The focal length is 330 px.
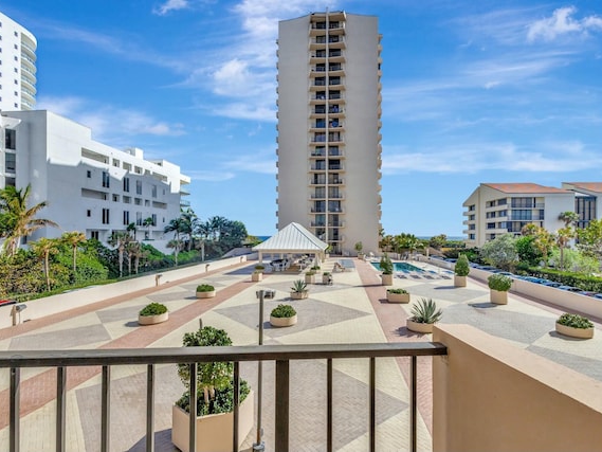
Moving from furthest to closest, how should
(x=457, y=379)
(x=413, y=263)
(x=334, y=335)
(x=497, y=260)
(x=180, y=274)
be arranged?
(x=413, y=263) > (x=497, y=260) > (x=180, y=274) > (x=334, y=335) > (x=457, y=379)

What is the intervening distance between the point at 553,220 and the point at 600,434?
65.5 metres

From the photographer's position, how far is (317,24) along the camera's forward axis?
46280 mm

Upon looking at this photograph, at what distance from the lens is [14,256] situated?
22102mm

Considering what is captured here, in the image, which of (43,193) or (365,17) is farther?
(365,17)

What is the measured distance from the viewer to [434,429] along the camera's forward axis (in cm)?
216

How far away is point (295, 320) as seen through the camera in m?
12.5

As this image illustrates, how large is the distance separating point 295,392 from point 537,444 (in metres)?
6.27

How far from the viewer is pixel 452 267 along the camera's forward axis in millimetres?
31968

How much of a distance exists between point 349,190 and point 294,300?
3045 centimetres

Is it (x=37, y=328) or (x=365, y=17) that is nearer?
(x=37, y=328)

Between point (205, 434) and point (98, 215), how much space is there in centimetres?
3827

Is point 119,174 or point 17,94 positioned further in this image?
point 17,94

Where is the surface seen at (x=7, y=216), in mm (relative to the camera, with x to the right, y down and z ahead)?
(-19939, -649, 23261)

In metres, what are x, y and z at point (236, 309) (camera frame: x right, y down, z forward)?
(-2.90, 3.79, 14.98)

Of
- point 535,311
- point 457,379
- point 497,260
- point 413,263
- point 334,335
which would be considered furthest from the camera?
point 413,263

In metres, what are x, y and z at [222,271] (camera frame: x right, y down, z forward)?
(-6.71, 3.94, 28.65)

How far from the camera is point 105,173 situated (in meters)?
38.6

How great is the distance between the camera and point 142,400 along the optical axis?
6.82 m

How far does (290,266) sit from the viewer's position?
30.2 m

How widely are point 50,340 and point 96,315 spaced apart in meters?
2.95

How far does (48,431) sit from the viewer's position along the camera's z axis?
5998mm

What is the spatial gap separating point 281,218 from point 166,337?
115 ft
